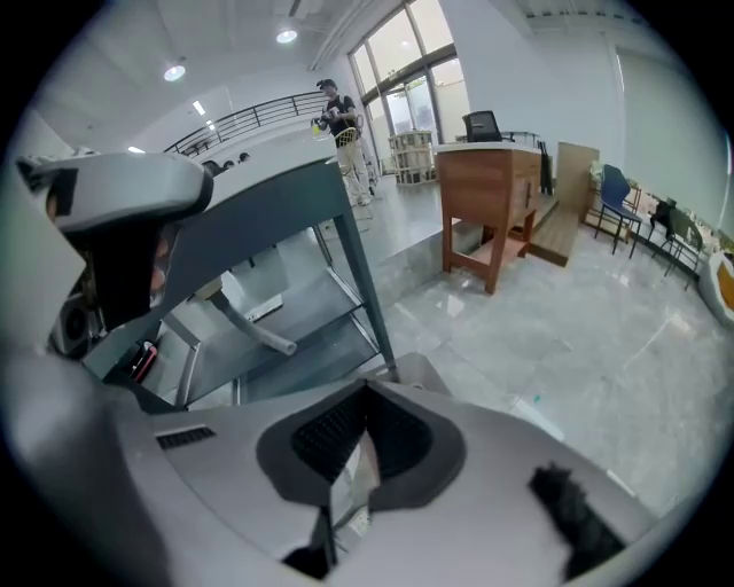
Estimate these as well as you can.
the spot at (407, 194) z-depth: 82.8 inches
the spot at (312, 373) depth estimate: 24.3 inches
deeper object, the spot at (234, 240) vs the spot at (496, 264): the spot at (496, 264)
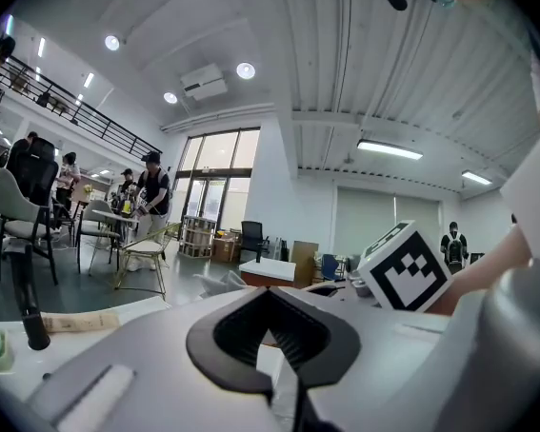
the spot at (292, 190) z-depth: 147.8 inches
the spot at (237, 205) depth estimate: 171.2 inches
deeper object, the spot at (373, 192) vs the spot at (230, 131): the spot at (230, 131)
